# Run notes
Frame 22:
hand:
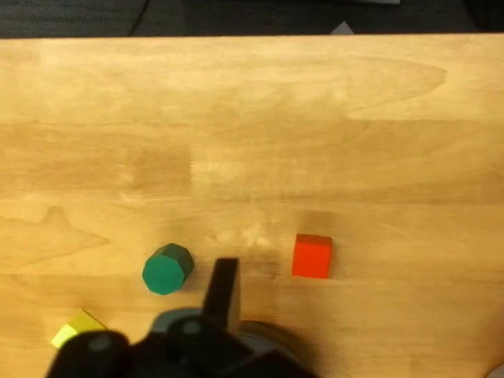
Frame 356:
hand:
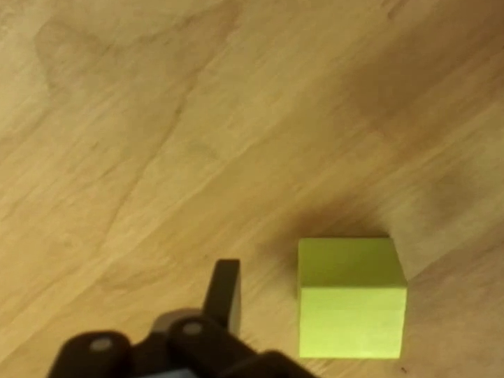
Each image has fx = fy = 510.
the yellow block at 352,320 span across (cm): 3.5
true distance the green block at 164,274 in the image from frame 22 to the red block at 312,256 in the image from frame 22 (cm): 13.5
